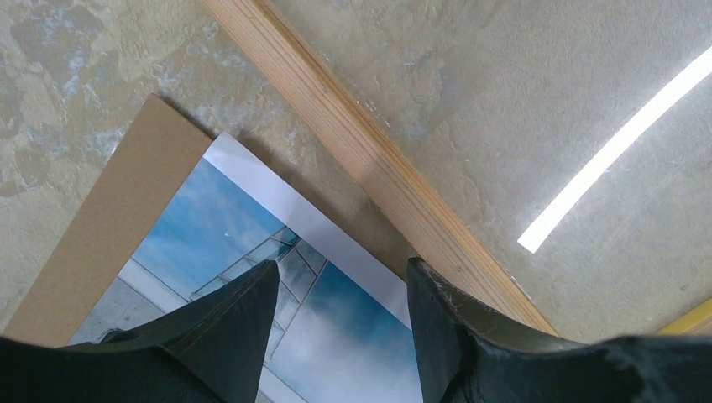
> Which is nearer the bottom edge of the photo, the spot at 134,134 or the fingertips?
the fingertips
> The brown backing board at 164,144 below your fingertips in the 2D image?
no
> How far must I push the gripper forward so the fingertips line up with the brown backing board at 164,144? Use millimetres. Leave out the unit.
44
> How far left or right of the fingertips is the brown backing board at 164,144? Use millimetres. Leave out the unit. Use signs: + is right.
-79
